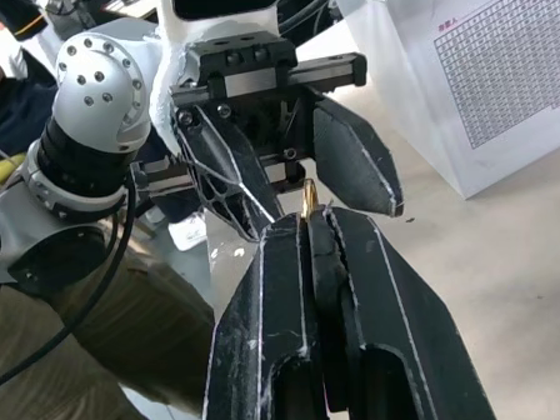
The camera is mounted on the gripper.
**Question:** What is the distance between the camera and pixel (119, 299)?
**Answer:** 693mm

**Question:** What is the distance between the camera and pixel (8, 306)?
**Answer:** 494mm

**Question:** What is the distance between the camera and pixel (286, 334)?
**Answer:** 64mm

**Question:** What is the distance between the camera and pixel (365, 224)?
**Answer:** 85mm

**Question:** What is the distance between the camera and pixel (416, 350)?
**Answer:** 62mm

